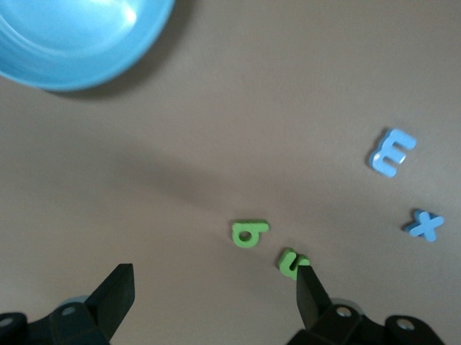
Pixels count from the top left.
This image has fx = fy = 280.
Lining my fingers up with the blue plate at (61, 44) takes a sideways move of 0.127 m left.
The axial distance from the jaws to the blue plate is 0.072 m.
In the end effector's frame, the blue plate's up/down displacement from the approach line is 0.162 m up.
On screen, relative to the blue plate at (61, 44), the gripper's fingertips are lower.
